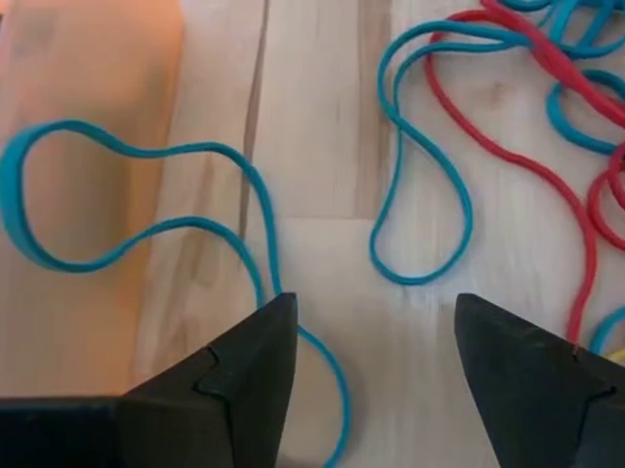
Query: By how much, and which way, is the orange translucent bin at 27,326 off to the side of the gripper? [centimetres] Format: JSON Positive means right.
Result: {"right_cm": -7.4}
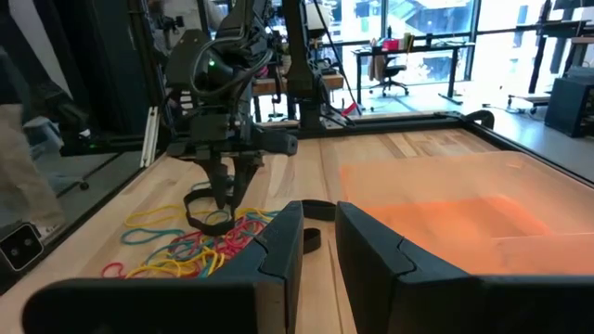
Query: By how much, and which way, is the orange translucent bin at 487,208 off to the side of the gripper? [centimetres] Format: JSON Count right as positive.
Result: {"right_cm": 24.9}
